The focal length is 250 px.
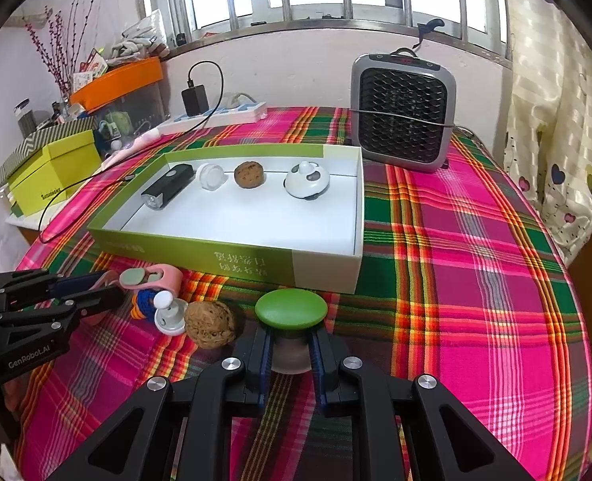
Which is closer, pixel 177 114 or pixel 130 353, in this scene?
pixel 130 353

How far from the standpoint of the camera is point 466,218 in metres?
0.196

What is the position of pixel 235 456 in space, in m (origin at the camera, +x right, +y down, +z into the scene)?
(-0.029, 0.106, 0.083)

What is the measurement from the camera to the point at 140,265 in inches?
7.06

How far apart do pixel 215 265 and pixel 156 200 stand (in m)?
0.125

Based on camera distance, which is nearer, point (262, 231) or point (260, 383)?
point (260, 383)

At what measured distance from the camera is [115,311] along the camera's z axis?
0.483 ft

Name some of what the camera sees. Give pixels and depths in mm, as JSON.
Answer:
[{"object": "grey fan heater", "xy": [403, 112], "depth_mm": 212}, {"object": "green-capped mushroom-shaped knob", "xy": [291, 309], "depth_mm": 106}]

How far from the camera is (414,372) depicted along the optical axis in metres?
0.109

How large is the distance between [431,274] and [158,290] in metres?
0.189

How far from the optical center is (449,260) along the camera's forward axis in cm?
16.1

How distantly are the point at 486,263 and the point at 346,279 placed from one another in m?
0.127

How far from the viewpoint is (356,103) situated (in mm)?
232

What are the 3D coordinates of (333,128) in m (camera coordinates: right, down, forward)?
(0.062, -0.185, 0.370)

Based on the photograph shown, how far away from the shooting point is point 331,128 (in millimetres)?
371

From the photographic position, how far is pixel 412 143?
0.752ft

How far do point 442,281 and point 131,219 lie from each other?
0.990 feet

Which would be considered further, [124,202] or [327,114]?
[327,114]
